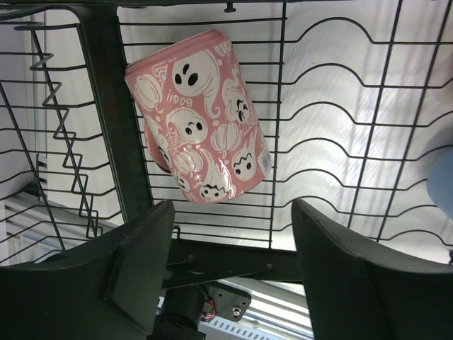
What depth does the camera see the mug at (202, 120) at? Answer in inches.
7.5
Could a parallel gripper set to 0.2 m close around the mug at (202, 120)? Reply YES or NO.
YES
